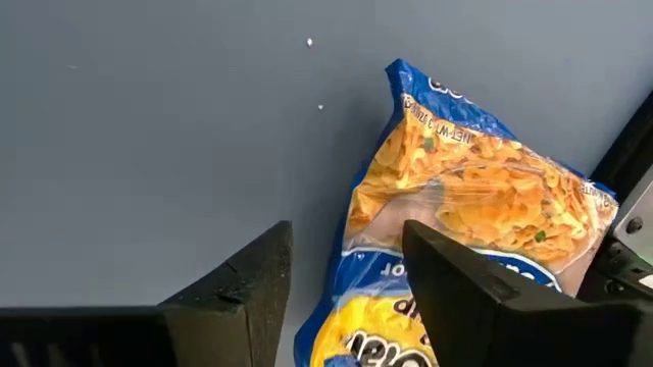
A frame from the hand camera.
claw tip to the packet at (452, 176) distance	3.6 cm
